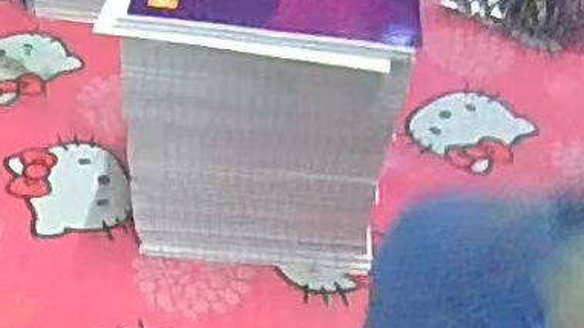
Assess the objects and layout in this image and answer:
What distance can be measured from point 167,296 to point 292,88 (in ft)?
0.494

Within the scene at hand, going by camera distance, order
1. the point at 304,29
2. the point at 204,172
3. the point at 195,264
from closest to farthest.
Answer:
the point at 304,29
the point at 204,172
the point at 195,264

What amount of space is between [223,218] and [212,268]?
0.147 feet

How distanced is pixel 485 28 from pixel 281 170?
32.4cm

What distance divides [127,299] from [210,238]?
2.22 inches

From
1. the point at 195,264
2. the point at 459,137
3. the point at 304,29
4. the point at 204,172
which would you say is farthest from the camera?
the point at 459,137

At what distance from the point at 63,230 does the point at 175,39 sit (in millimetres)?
175

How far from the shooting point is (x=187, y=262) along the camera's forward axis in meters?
0.521

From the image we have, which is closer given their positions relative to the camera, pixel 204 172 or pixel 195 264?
pixel 204 172

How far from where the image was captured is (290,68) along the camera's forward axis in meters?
0.415

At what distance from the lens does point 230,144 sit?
0.451 meters

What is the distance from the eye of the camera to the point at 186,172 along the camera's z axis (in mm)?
466

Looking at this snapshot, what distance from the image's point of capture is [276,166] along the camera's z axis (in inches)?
17.96

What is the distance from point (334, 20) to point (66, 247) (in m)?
0.212

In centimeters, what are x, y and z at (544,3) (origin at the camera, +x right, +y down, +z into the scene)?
(19.0, -12.1, 71.0)

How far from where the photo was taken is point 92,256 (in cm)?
51.4

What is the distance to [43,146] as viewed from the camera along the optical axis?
1.892ft

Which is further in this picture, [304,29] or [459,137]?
[459,137]

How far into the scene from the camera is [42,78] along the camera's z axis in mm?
625

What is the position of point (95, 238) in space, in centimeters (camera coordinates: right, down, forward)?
(-11.4, 4.3, 52.5)

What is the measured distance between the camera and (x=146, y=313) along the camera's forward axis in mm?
489

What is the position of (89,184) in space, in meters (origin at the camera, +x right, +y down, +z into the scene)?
(-0.125, 0.013, 0.555)
